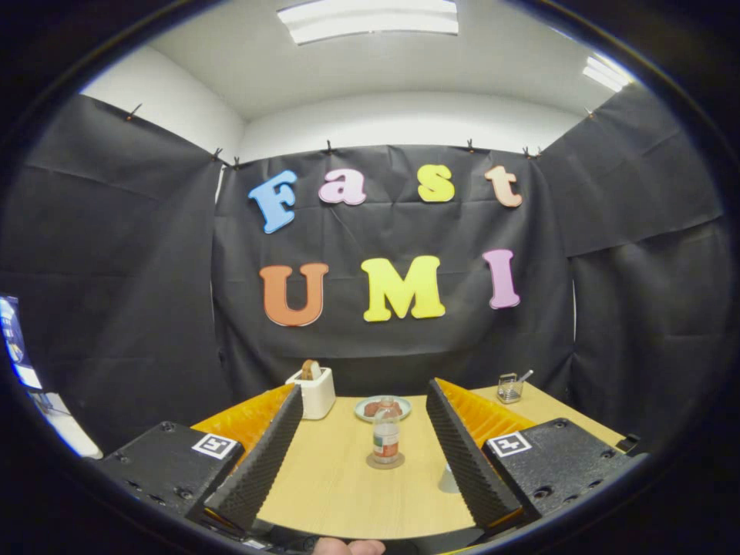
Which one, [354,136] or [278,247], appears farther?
[354,136]

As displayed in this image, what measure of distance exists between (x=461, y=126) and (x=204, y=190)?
5.539 ft

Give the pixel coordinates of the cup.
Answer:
(448,479)

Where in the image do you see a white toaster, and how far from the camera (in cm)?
(316, 391), 70.0 cm

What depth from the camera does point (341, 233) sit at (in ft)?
3.707

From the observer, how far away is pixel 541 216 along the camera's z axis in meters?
1.099

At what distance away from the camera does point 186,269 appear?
921 mm

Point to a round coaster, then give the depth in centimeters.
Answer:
[385, 462], 44.5 centimeters

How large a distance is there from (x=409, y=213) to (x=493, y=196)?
47.8cm

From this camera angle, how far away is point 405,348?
0.992 meters

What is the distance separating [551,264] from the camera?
3.417 ft

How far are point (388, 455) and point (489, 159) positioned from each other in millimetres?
1609

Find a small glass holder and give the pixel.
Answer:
(509, 388)

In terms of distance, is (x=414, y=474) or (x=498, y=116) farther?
(x=498, y=116)

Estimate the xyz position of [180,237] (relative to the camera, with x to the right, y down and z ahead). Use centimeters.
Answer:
(-86.4, -22.1, 91.0)

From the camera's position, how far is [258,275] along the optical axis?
1102 mm

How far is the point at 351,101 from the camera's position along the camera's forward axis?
5.229ft

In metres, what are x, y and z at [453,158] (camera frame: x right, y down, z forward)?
(0.471, -0.770, 1.219)

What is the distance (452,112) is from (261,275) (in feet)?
6.063

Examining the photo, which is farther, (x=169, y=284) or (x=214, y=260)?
(x=214, y=260)

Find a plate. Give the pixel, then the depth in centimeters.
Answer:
(359, 412), 73.0 centimeters

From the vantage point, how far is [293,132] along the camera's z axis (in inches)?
60.60
